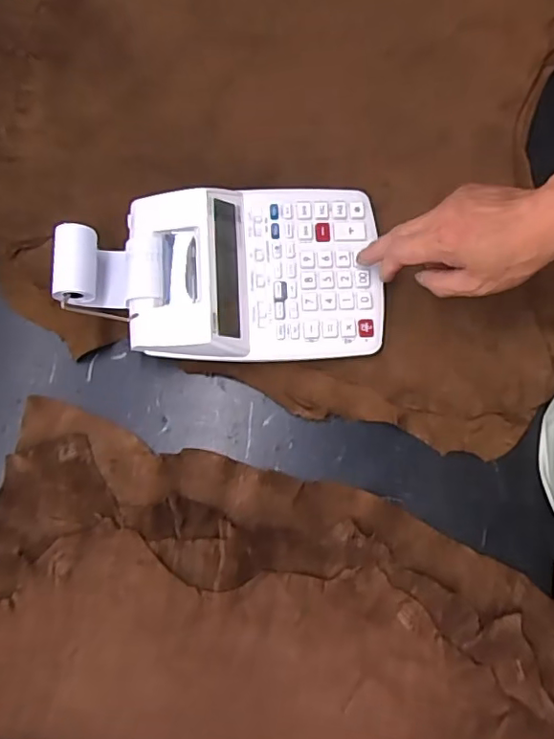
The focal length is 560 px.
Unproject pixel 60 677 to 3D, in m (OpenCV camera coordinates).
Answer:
(-0.179, 0.255, 0.467)

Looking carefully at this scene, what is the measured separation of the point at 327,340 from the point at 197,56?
1.101 ft

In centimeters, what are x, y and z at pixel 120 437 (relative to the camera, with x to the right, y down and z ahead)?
(-14.3, 6.2, 51.2)

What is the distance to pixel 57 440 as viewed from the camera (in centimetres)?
51.0

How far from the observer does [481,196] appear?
1.393 ft

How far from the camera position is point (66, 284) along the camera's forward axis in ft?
1.519

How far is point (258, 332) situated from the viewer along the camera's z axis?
49.6 cm

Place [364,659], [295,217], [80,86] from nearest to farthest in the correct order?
[364,659], [295,217], [80,86]

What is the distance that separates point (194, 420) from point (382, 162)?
308 mm

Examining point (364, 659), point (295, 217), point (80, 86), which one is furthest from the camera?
point (80, 86)

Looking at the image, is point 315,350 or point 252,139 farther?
point 252,139

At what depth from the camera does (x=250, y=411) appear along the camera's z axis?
1.687 ft

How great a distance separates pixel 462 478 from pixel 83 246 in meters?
0.384

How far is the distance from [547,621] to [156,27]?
0.685 meters

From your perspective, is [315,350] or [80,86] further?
[80,86]

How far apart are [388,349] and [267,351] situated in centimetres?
11.1

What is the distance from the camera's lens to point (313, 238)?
0.515 meters

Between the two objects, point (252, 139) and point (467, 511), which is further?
point (252, 139)

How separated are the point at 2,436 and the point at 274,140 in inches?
15.13

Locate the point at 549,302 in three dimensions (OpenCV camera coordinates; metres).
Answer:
(0.252, -0.062, 0.520)

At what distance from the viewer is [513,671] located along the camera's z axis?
460 millimetres

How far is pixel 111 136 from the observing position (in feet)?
1.849

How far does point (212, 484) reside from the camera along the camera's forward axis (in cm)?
50.0
